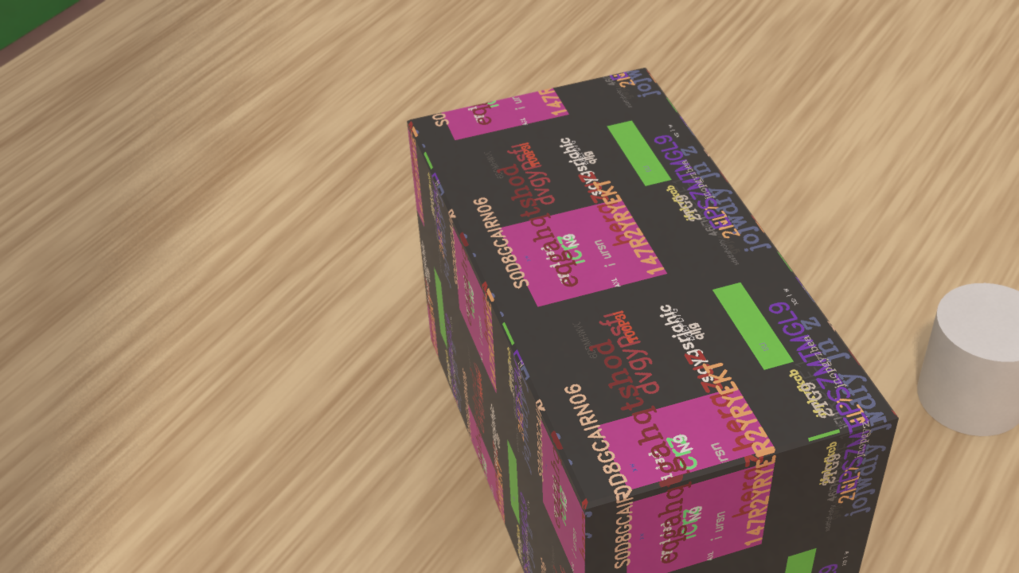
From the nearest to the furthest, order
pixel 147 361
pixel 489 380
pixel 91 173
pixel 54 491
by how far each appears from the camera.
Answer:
pixel 489 380 → pixel 54 491 → pixel 147 361 → pixel 91 173

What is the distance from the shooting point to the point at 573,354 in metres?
0.258

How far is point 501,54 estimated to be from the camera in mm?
473

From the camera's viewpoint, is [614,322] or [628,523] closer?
[628,523]

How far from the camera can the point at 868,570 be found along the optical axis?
310mm

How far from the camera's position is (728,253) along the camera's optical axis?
0.278 metres

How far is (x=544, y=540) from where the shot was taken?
0.277 metres

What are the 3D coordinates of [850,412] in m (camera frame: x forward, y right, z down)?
(0.245, 0.064, 0.024)

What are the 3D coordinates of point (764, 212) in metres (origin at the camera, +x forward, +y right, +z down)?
(0.405, 0.079, -0.023)

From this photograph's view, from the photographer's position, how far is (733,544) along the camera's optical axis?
256 mm

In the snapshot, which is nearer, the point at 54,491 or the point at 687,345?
the point at 687,345

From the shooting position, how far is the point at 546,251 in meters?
0.280

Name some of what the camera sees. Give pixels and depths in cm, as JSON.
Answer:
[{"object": "cap", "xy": [974, 360], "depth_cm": 32.2}]

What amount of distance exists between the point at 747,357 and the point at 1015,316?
0.359 feet

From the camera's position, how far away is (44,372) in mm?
367

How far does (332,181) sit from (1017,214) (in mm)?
213

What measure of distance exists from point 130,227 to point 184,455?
98 mm

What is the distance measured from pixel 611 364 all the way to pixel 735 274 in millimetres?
37
